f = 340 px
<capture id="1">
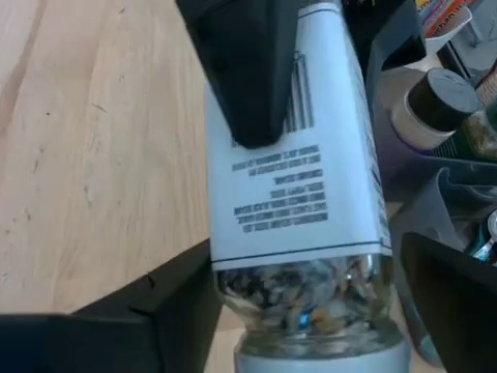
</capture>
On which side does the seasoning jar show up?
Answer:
right
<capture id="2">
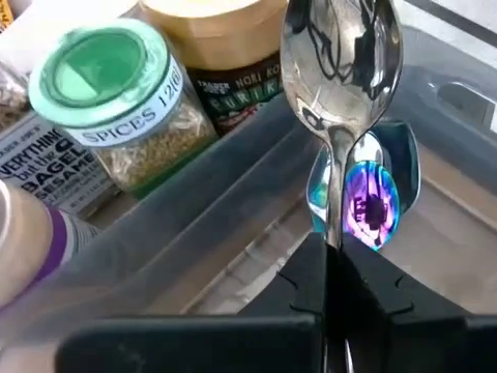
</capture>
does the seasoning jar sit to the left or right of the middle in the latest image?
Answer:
left
